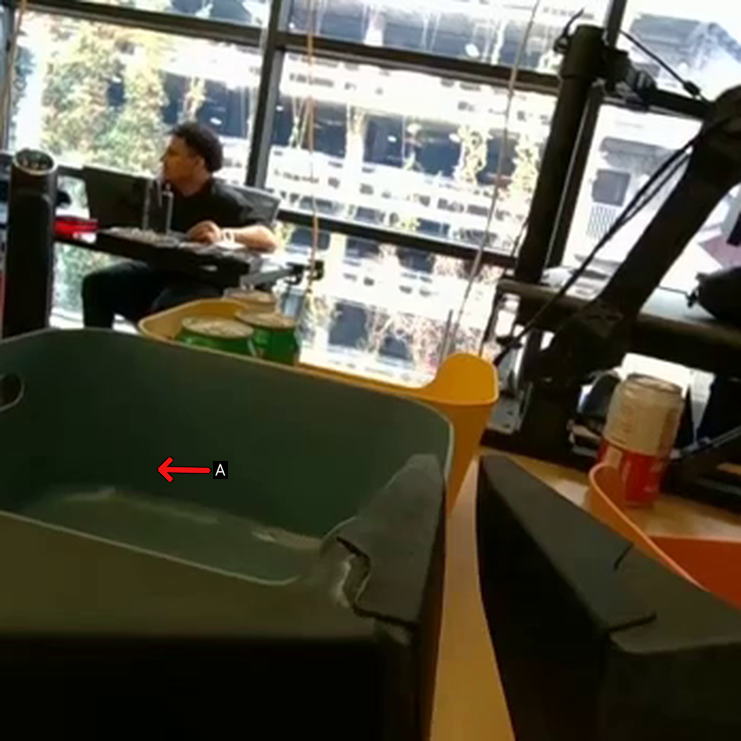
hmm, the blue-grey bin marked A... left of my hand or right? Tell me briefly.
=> Confirmed: left.
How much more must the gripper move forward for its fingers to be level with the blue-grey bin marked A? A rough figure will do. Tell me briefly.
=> Close to 34cm.
